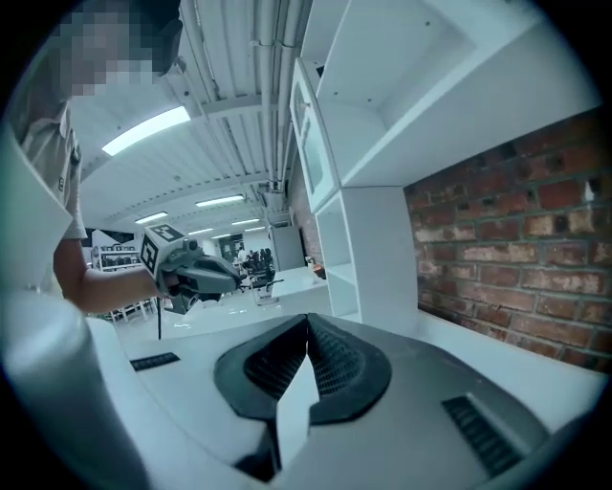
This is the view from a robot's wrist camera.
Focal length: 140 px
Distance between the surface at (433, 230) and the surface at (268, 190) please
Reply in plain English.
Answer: Straight-line distance, the surface at (433, 230) to the surface at (268, 190): 422 centimetres.
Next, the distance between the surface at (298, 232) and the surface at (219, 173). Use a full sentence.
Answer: The distance separating the surface at (298, 232) and the surface at (219, 173) is roughly 237 centimetres.
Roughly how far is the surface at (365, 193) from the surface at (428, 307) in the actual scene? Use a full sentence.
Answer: distance from the surface at (365, 193) to the surface at (428, 307) is roughly 52 centimetres
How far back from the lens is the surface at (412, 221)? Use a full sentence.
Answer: From the viewpoint of this photo, the surface at (412, 221) is 50 centimetres away.
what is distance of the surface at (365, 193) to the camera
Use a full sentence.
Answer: The surface at (365, 193) sits 38 centimetres from the camera.
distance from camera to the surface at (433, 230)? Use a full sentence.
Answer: From the lens, the surface at (433, 230) is about 41 centimetres away.
